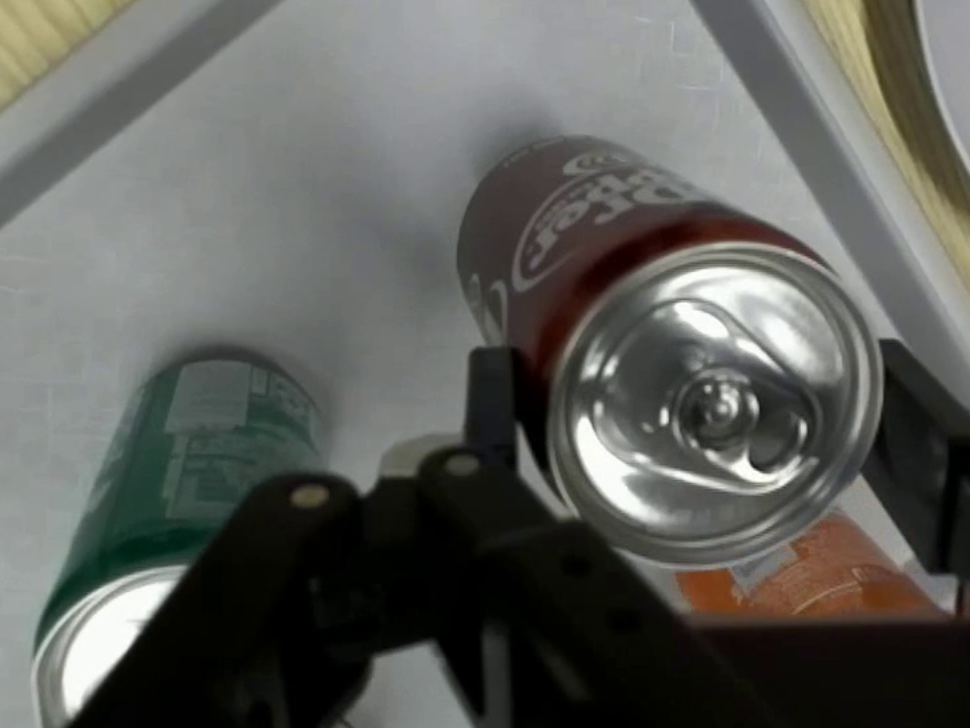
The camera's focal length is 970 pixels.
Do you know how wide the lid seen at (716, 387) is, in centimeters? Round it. 5 cm
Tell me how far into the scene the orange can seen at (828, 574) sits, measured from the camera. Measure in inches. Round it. 10 in
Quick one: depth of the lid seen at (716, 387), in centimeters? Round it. 15 cm
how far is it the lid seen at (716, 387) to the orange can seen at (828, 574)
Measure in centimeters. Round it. 13 cm
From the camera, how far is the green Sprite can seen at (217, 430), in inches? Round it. 9 in
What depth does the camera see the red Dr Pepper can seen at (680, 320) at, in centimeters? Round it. 15 cm
